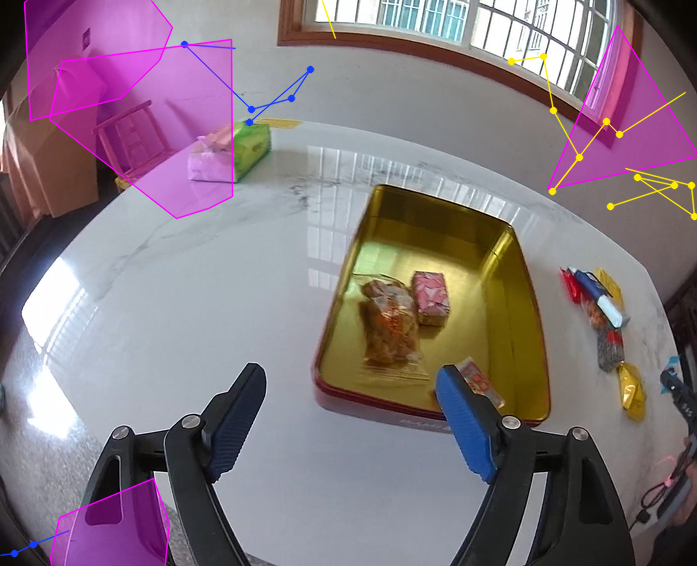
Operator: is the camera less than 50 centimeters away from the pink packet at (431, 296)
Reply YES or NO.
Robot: YES.
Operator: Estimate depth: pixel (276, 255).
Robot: 27.0 centimeters.
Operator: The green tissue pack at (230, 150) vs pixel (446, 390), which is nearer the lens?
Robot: Looks like pixel (446, 390).
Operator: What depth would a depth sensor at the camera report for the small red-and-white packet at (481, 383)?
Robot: The small red-and-white packet at (481, 383) sits about 17.9 centimeters away.
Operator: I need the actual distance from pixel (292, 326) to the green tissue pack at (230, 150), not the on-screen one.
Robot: It comes to 28.9 centimeters.
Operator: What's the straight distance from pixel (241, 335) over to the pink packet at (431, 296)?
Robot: Somewhere around 16.6 centimeters.
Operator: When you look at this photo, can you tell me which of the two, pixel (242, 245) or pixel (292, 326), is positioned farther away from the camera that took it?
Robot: Pixel (242, 245) lies farther out.
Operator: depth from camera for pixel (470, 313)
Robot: Looks like 25.0 centimeters.
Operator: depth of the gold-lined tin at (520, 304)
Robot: Roughly 22.8 centimeters from the viewpoint.
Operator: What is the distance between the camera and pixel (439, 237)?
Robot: 31.4 centimeters or so.
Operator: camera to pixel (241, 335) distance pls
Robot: The depth is 21.2 centimeters.
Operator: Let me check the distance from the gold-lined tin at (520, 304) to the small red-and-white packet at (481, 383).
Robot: 10.3 centimeters or so.
